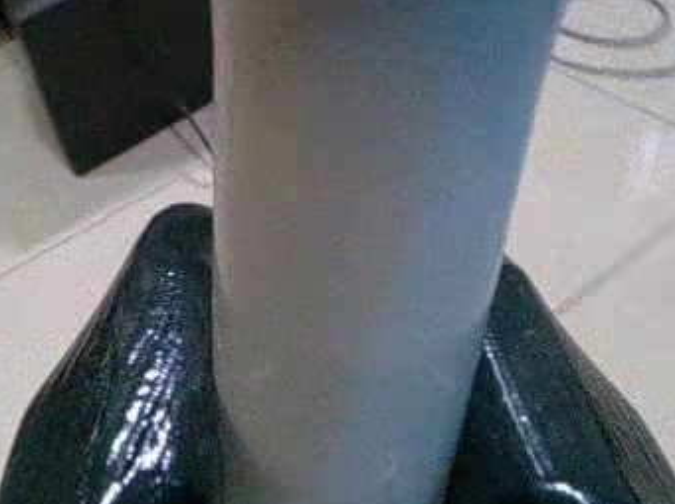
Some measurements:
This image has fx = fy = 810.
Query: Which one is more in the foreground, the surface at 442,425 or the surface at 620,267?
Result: I'd say the surface at 442,425.
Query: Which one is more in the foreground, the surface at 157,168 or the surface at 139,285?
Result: I'd say the surface at 139,285.
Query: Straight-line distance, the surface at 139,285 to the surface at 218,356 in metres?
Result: Around 0.010 metres.
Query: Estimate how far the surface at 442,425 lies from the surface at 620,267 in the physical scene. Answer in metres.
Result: Around 1.014 metres, point to point.
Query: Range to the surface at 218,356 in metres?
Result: It's roughly 0.066 metres from the lens.
